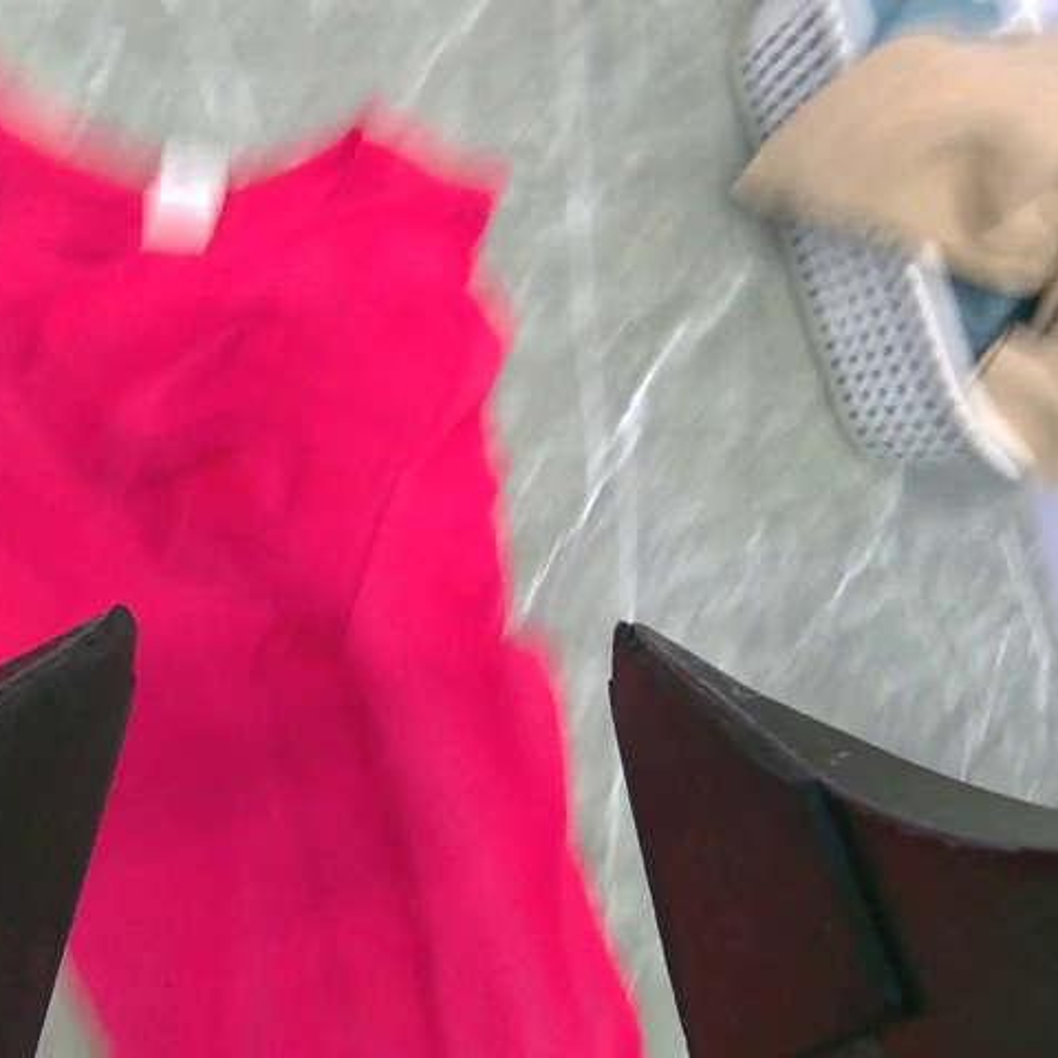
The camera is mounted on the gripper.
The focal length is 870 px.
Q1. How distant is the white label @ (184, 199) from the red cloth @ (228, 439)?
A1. Just about 10.3cm.

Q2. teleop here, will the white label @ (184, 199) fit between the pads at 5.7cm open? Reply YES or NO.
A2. YES

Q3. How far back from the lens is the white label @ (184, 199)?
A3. Close to 34.2cm.

